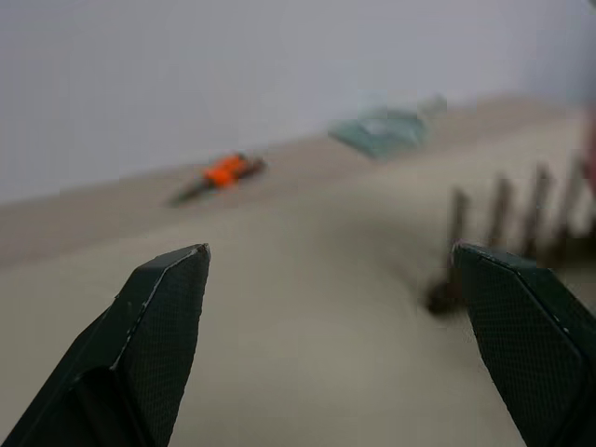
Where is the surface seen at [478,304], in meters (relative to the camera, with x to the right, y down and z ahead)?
(0.044, 0.020, 0.089)

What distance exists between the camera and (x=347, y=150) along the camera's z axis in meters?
0.597

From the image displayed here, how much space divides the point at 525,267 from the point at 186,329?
75 mm

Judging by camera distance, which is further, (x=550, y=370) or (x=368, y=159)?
(x=368, y=159)

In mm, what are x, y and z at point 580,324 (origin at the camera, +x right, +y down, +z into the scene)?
(49, 17, 62)

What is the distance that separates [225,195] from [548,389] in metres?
0.444

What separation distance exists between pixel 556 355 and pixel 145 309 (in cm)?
7.3

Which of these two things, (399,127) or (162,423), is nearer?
(162,423)

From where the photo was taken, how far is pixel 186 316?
3.30 inches

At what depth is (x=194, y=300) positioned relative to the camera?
90mm

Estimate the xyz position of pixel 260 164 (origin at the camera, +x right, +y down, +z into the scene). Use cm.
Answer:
(-5.7, -9.1, 55.9)

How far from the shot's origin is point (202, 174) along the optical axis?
542 millimetres

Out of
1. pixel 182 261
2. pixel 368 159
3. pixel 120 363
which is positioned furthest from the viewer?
pixel 368 159

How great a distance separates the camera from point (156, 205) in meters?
0.469

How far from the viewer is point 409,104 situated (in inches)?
27.41

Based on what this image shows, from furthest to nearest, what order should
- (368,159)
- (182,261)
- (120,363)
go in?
(368,159) > (182,261) > (120,363)

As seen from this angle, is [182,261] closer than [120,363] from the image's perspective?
No

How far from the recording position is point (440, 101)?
2.374 feet

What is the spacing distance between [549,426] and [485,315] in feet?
0.084

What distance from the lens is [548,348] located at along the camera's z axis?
2.55 inches

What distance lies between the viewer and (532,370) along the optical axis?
69 millimetres

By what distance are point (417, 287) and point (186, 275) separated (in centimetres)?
24.6

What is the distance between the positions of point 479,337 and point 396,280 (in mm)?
219
